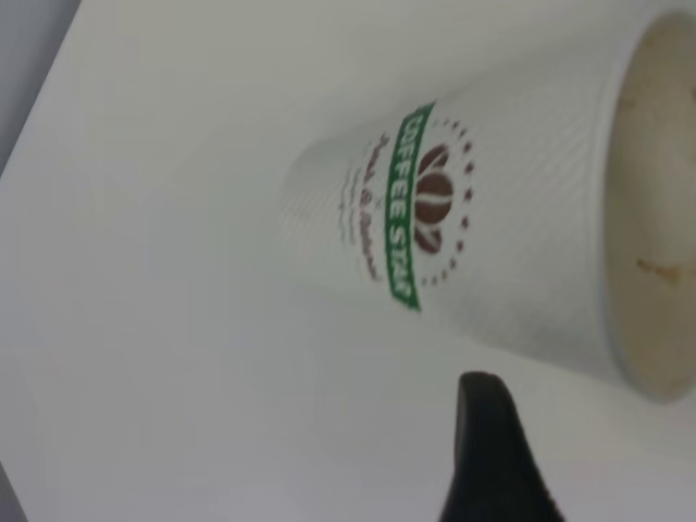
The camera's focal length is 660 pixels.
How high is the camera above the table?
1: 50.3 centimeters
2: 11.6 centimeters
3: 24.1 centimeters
3
